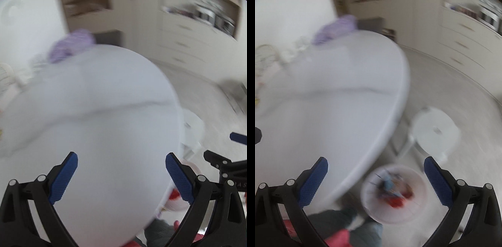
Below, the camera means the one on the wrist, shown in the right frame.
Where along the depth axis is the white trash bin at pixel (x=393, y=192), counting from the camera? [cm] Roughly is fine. 54
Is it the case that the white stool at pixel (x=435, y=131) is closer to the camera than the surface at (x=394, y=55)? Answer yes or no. No.
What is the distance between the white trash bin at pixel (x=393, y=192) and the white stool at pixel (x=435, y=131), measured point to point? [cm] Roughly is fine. 40
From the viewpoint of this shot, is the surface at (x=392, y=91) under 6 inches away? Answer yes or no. No.
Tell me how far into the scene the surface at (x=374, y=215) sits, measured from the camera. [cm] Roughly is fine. 37
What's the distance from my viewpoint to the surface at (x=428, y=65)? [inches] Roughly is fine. 59
